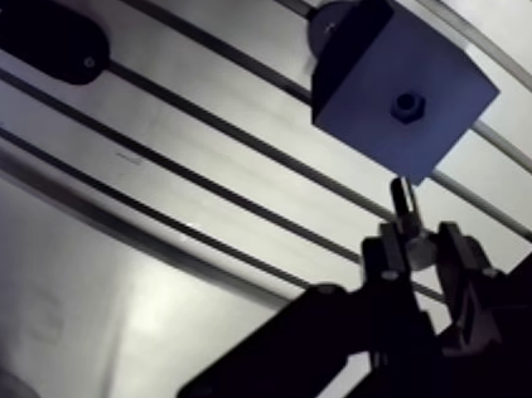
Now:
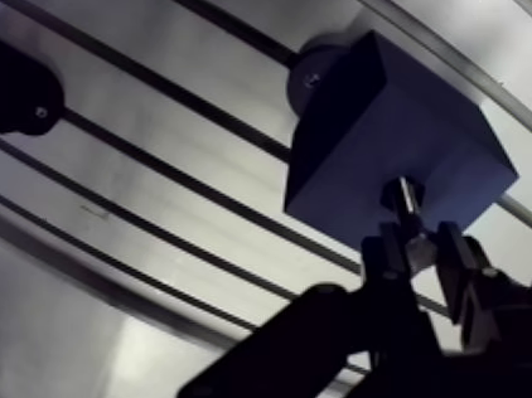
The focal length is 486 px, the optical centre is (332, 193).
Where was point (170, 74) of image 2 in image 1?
[207, 27]
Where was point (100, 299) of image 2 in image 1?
[127, 244]
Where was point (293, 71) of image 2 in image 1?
[311, 22]
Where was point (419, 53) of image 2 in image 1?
[413, 6]
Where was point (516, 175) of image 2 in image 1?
[497, 90]
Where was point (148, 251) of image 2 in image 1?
[176, 194]
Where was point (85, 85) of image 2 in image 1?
[129, 38]
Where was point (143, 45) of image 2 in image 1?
[184, 2]
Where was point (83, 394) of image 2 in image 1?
[102, 355]
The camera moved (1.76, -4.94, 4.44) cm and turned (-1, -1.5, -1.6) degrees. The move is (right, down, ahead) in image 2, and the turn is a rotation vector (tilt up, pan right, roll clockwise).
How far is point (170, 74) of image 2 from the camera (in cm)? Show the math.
In image 1: (207, 27)
Lens distortion: too large to triangulate
Depth ≈ 24.4 cm
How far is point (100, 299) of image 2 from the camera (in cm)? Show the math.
In image 1: (127, 244)
Lens distortion: too large to triangulate
Depth ≈ 33.3 cm
